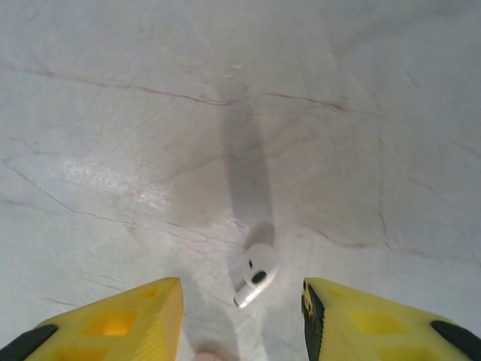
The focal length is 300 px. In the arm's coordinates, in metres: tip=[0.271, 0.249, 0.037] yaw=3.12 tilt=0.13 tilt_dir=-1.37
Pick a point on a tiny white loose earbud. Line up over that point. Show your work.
Tiny white loose earbud: pixel (255, 274)
Where the gripper would land: (243, 250)
Gap right in the image ~ 0.005 m
Gap up in the image ~ -0.008 m
Image right, in the arm's axes = (cos(yaw), sin(yaw)) = (cos(3.12), sin(3.12)) = (-1.000, 0.022)
Image up, in the arm's axes = (-sin(yaw), cos(yaw)) = (-0.022, -1.000)
Move = gap right * image right + gap up * image up = 0.005 * (-1.000, 0.022) + (-0.008) * (-0.022, -1.000) = (-0.005, 0.008) m
Goal = tip + move = (0.271, 0.249) + (-0.005, 0.008) = (0.266, 0.257) m
Length of the move = sqrt((-0.005)**2 + 0.008**2) = 0.009 m
Lined up already (within 0.02 m)? 0.009 < 0.02, so yes
